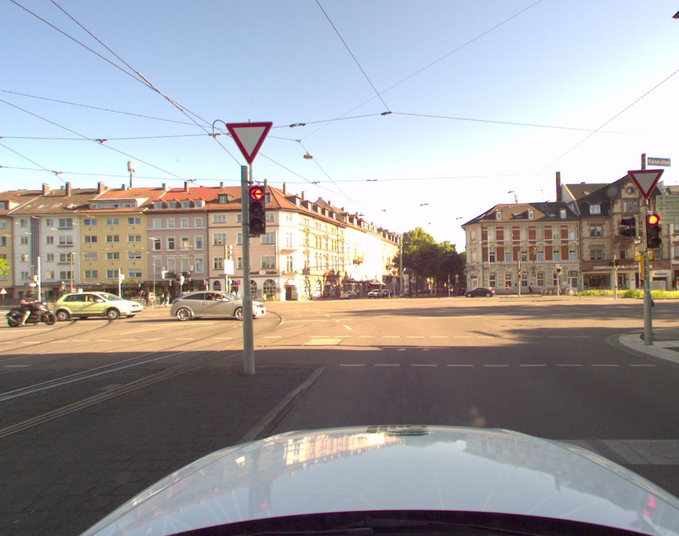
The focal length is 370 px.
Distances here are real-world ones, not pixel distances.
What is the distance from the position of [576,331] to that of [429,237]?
5992 centimetres

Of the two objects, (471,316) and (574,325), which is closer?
(574,325)

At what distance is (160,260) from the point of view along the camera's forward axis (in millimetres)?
63219

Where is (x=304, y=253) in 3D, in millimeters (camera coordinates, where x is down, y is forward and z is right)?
(-2234, 62963, -5347)

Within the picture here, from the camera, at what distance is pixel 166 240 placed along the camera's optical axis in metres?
63.4

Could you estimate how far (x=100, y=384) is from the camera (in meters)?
6.24

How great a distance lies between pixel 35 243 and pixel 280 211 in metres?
39.0

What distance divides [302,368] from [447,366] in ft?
8.67

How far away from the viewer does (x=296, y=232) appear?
6127cm

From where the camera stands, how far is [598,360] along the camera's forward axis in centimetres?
659

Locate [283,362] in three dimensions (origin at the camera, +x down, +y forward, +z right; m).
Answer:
(1.82, 7.35, -1.03)

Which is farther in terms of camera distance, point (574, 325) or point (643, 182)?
point (574, 325)

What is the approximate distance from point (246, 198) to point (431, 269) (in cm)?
6910

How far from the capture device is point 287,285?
199ft

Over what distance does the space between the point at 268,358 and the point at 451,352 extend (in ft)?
12.8

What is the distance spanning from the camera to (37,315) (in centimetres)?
1946

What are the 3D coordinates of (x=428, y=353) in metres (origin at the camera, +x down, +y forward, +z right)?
(1.85, 7.88, 2.00)

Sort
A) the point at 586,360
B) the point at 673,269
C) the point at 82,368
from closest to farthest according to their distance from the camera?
the point at 586,360
the point at 82,368
the point at 673,269

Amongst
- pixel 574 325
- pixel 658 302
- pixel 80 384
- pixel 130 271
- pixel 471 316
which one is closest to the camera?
pixel 80 384

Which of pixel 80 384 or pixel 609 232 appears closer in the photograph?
pixel 80 384

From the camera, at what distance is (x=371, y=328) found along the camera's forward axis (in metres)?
12.9

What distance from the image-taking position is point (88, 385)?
618 centimetres

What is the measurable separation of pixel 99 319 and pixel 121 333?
917 cm
